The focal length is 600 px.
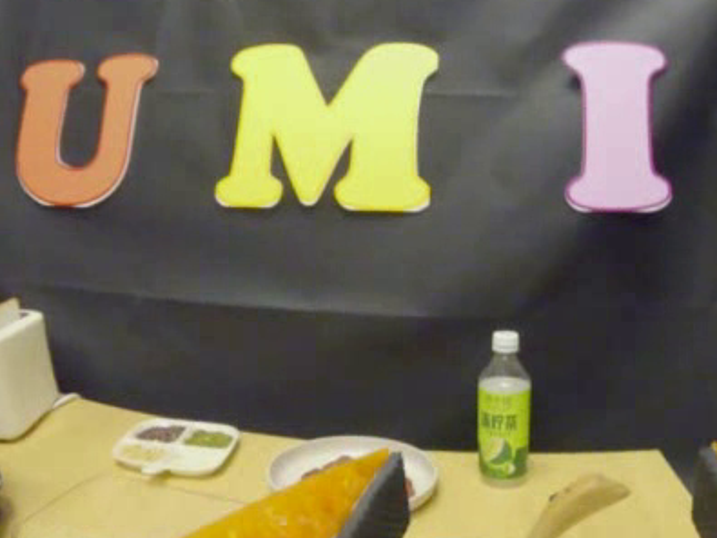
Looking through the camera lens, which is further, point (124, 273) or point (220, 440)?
point (124, 273)

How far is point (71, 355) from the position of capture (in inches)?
39.86

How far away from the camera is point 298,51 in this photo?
3.063 feet

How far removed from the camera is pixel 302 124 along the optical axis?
0.938m

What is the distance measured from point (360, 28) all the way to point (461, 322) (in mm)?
570

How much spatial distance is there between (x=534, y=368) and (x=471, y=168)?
364 millimetres

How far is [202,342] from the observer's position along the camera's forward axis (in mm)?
974

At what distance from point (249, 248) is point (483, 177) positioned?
0.400 metres

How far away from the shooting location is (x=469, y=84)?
0.875 metres

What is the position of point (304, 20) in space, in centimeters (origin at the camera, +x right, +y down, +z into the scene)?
(-12.0, -46.9, 92.7)

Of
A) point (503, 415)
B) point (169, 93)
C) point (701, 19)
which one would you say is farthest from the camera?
point (169, 93)

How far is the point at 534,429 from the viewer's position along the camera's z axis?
865 millimetres

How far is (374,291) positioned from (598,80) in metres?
0.513

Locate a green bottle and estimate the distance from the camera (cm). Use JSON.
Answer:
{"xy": [503, 429], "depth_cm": 64.1}

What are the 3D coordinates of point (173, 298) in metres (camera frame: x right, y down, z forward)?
(-0.326, 0.061, 0.982)

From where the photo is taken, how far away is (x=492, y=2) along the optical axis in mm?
862

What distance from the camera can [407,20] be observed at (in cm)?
89.4

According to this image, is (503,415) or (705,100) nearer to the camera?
(503,415)
